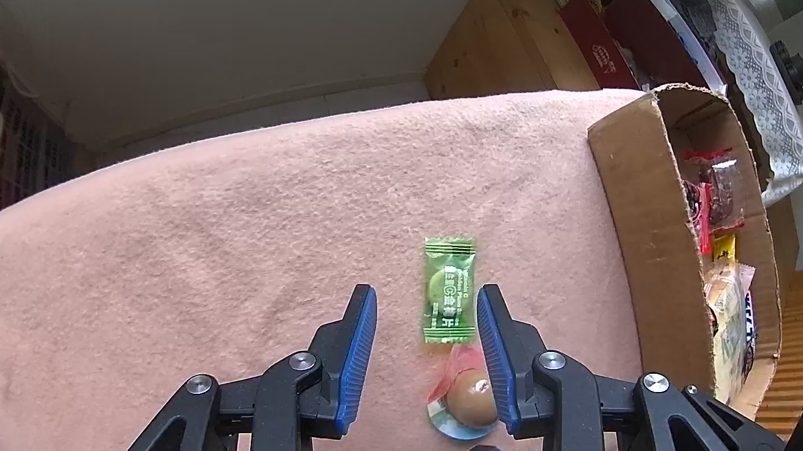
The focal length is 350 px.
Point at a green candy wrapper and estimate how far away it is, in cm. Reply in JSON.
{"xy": [448, 258], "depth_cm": 15.7}
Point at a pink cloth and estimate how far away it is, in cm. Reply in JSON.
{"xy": [145, 273], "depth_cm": 11.1}
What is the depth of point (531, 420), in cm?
6.2
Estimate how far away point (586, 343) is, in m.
0.18
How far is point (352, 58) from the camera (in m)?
0.80
